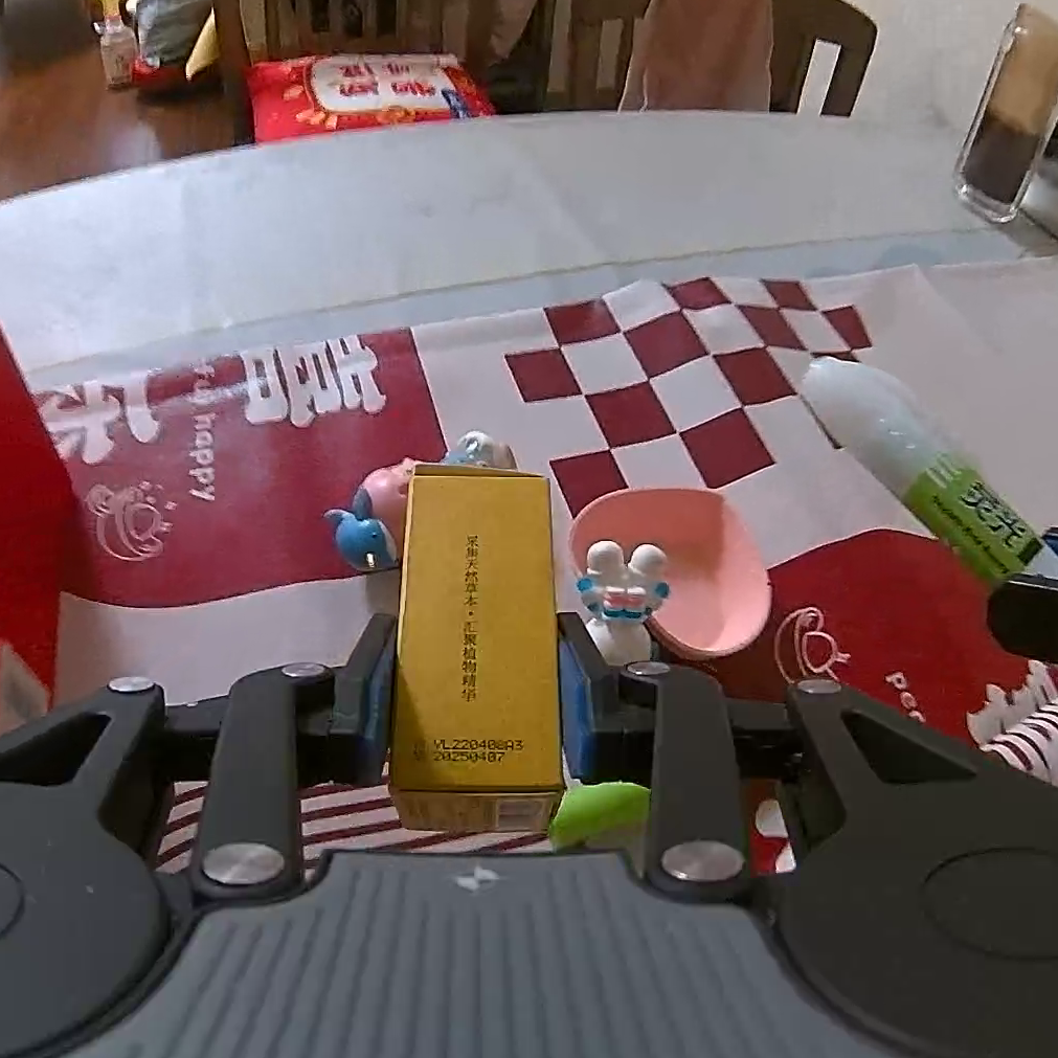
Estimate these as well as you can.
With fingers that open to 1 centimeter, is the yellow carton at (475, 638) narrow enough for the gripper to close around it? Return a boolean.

false

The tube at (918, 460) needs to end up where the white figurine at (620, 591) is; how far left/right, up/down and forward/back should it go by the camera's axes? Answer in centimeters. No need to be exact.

left: 5, down: 4, forward: 9

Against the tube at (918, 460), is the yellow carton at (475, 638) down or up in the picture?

down

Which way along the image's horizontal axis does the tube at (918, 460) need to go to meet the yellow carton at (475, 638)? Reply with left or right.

left

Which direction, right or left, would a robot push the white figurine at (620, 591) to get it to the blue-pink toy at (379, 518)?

left

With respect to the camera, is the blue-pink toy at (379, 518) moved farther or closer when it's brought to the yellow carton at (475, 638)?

closer

